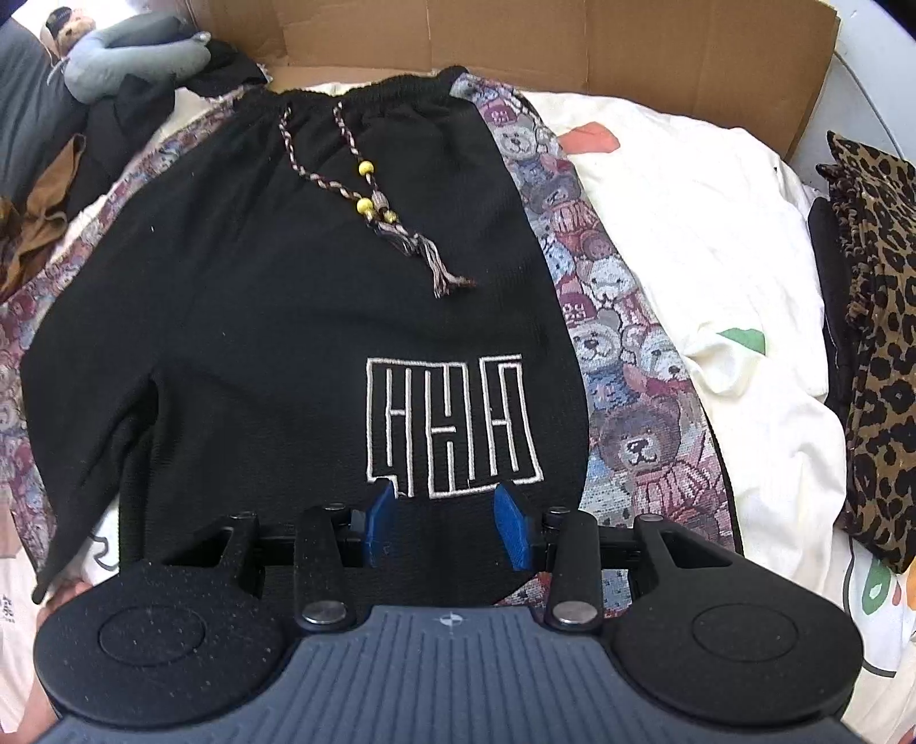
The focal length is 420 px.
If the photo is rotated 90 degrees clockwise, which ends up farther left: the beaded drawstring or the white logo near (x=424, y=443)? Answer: the white logo
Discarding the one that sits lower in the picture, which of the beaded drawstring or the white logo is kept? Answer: the beaded drawstring
